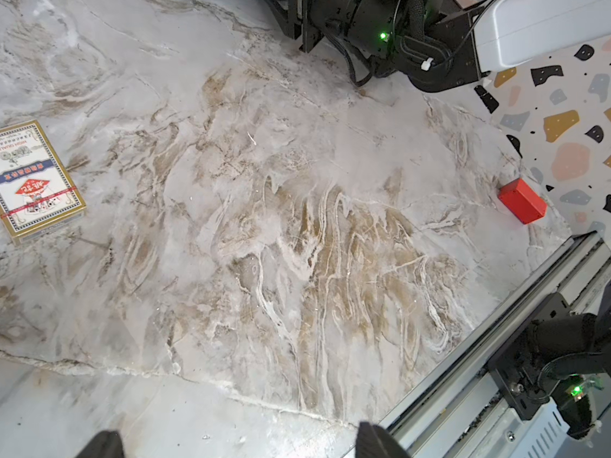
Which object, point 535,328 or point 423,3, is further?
point 535,328

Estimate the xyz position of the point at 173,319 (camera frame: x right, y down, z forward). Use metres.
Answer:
(-0.114, 0.073, 0.295)

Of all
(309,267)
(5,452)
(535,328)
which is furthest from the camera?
(535,328)

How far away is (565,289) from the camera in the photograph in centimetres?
61.6

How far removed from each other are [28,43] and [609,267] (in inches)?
34.84

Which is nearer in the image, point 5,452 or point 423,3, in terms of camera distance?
point 5,452

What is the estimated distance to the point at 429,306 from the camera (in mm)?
458

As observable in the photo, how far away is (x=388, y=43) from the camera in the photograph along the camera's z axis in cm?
40.8

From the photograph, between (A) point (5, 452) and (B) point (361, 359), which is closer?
(A) point (5, 452)

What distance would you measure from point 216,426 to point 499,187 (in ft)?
1.80

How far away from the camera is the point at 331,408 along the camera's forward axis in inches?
13.54

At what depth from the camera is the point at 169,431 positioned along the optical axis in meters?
0.26

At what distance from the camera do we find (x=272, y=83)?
0.46m

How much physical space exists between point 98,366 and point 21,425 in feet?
0.19

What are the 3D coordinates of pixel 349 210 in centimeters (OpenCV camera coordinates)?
(4.8, -2.0, 44.9)

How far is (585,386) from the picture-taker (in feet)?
1.76

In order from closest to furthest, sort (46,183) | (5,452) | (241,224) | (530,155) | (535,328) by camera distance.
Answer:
(5,452), (46,183), (241,224), (535,328), (530,155)

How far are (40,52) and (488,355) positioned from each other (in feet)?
1.90

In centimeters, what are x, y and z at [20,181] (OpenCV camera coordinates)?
(-22.3, -3.6, 25.2)

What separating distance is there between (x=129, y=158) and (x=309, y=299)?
0.22 m

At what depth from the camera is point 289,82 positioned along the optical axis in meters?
0.48

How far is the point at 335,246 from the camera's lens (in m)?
0.42

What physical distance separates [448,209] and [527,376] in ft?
0.69
